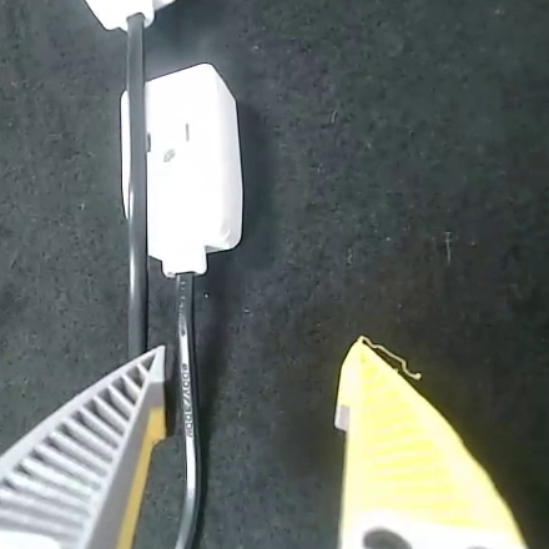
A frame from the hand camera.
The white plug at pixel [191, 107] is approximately 2.6 cm in width.
